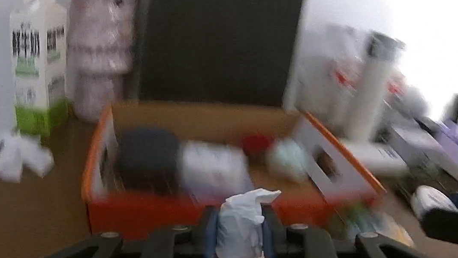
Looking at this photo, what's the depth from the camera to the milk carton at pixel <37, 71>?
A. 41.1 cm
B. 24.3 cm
A
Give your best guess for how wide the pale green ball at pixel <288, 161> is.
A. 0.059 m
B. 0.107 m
A
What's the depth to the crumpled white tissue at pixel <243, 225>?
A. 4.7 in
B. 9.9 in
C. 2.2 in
A
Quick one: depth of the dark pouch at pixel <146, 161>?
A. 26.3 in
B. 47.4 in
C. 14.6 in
C
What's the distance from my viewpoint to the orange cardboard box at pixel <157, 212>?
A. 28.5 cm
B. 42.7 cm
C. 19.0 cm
A
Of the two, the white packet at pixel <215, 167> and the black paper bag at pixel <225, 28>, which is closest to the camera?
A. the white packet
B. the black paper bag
A
